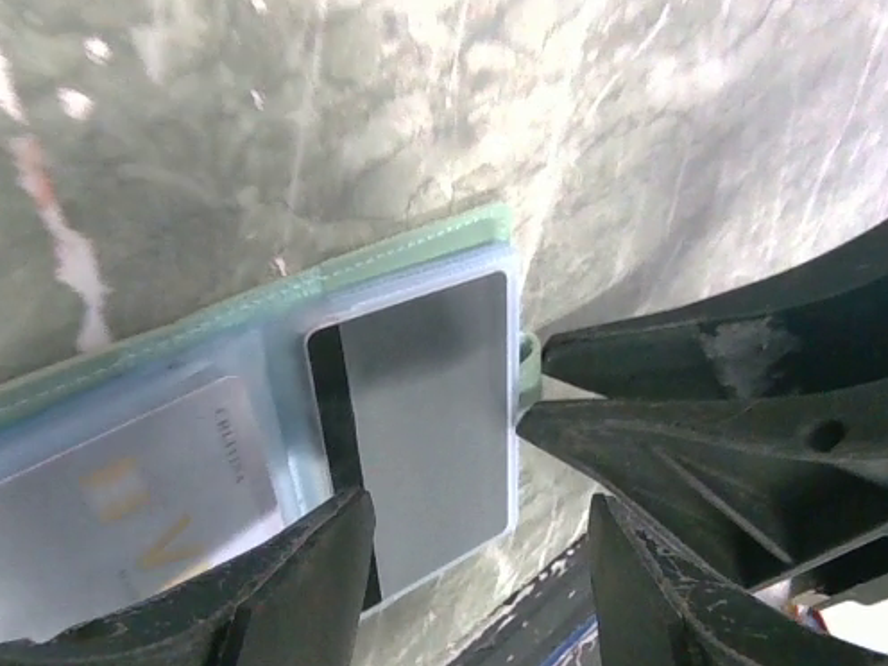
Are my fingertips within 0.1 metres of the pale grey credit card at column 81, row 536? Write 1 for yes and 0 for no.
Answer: 1
